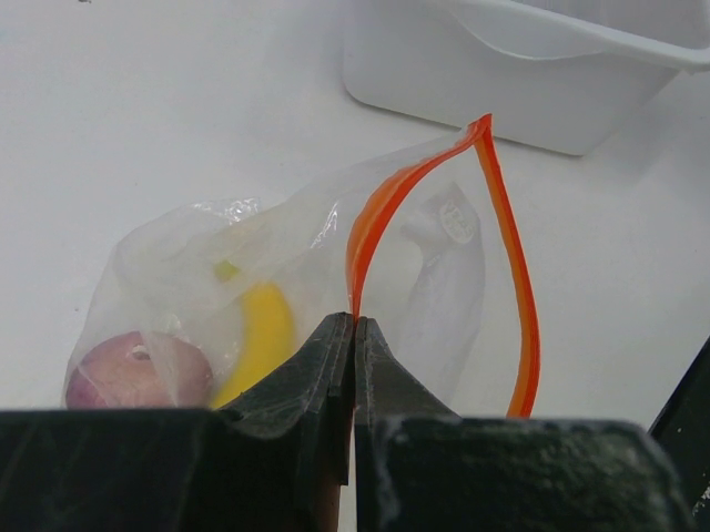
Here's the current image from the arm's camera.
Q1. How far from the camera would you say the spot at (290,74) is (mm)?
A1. 469

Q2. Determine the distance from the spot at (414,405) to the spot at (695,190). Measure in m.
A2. 0.530

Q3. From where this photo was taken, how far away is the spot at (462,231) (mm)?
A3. 412

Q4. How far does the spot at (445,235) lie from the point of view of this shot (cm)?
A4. 40.7

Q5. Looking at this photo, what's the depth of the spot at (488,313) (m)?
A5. 0.379

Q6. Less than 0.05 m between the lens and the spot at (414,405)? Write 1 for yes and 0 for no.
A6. 0

